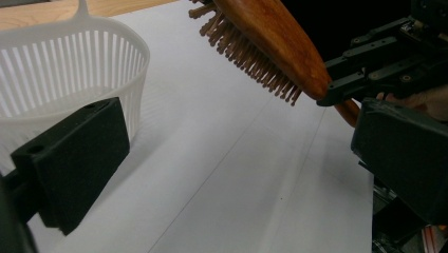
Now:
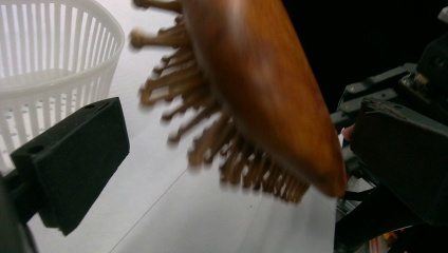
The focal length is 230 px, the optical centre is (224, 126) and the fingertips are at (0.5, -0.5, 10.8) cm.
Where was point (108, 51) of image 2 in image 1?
[136, 66]
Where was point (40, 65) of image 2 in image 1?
[82, 85]
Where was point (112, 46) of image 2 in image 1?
[140, 62]
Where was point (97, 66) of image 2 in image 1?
[129, 82]
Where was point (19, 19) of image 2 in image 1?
[63, 47]
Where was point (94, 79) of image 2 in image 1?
[127, 93]
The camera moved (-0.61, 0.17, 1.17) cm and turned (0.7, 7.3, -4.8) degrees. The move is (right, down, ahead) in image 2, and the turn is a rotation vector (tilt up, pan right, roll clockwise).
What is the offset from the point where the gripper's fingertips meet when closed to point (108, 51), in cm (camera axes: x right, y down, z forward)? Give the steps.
Match in image 1: (136, 66)
Lens distortion: small
Corrected for the turn = (136, 66) rotated by (-0.7, -7.3, 4.8) degrees = (107, 57)
Parallax in y = 57 - 51 = 6 px, too small to triangulate
Depth by eye ≈ 20.2 cm
Right of the camera ≈ -10.3 cm
Down from the camera ≈ -6.7 cm
Offset = (right, down, depth) - fingertips = (-10.3, -6.7, 20.2) - (0.5, -0.5, 10.8) = (-10.8, -6.2, 9.4) cm
If I closed now, would that point be between the fingertips? no
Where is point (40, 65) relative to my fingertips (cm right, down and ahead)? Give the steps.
Match in image 1: (82, 85)
Lens distortion: small
Corrected for the turn = (82, 85) rotated by (-0.7, -7.3, 4.8) degrees = (43, 70)
Parallax in y = 70 - 65 = 5 px, too small to triangulate
Depth by eye ≈ 22.0 cm
Right of the camera ≈ -17.8 cm
Down from the camera ≈ -5.9 cm
Offset = (right, down, depth) - fingertips = (-17.8, -5.9, 22.0) - (0.5, -0.5, 10.8) = (-18.3, -5.4, 11.2) cm
If I closed now, would that point be between the fingertips? no
